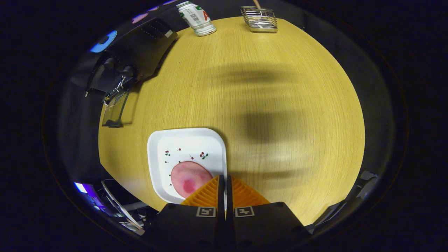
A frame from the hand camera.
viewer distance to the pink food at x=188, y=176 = 15.9 cm
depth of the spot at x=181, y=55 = 21.7 cm
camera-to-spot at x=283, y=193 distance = 13.1 cm
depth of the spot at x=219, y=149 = 16.0 cm
